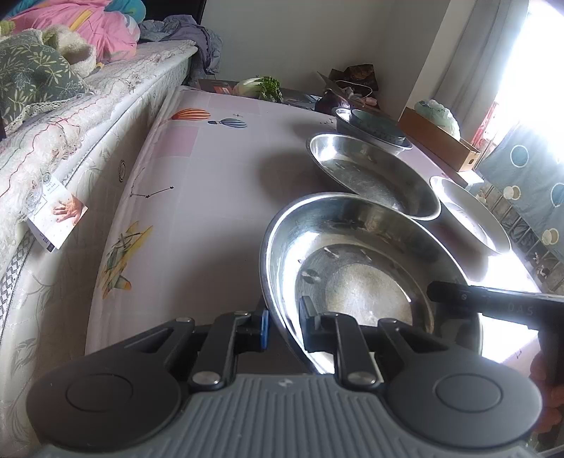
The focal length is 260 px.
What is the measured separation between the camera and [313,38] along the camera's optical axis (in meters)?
1.504

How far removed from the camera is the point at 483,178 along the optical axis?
2.083 meters

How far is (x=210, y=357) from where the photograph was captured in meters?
0.068

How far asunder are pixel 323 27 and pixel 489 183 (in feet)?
6.962

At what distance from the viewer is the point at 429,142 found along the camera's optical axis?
3.327 feet

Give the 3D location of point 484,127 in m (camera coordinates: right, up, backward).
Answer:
(2.122, 1.211, -2.006)

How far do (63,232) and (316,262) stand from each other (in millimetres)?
226

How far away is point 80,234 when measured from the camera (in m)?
0.274

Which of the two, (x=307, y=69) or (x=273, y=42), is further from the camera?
(x=307, y=69)

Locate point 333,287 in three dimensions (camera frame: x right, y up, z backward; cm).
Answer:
(3.6, -3.5, -19.2)

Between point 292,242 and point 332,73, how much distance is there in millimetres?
2047

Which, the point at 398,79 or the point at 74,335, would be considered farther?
the point at 398,79

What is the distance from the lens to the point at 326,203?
20.5 cm

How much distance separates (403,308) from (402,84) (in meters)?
1.795

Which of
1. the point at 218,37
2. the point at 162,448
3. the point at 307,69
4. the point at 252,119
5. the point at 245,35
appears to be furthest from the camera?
the point at 307,69

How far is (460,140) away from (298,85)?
4.180 feet

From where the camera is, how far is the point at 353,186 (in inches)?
13.21

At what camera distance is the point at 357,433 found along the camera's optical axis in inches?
1.61

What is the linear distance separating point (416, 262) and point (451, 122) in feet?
3.920

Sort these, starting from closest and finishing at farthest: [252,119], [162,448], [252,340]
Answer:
[162,448] < [252,340] < [252,119]

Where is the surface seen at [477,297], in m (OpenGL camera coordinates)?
(0.150, -0.044, -0.161)

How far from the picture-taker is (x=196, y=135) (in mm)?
331

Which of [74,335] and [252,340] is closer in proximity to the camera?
[252,340]
